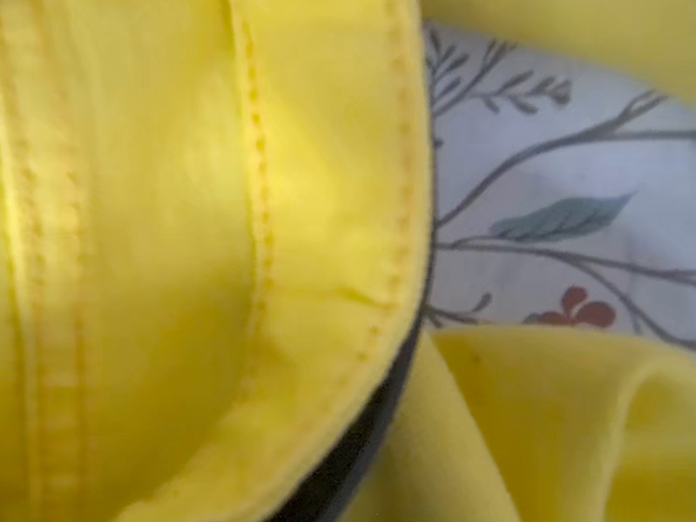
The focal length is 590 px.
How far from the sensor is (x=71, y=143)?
0.074 m

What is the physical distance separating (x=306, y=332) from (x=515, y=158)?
3.37 inches

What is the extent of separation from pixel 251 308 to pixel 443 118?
0.263ft

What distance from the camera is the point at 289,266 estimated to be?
3.41 inches

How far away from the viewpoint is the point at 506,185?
15.1 centimetres

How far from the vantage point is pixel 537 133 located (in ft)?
0.502

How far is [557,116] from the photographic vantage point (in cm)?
15.4

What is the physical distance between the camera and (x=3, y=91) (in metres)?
0.070

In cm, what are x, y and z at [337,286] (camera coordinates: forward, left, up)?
(8.5, 0.2, -0.3)

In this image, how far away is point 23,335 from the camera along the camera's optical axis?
7.3cm

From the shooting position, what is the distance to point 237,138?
87mm

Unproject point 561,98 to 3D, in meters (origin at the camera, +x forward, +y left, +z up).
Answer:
(0.154, -0.044, 0.033)

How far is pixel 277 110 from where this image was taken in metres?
0.086

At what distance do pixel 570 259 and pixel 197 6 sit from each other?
103 mm

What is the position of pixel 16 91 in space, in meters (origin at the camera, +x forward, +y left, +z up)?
(0.071, 0.043, 0.021)
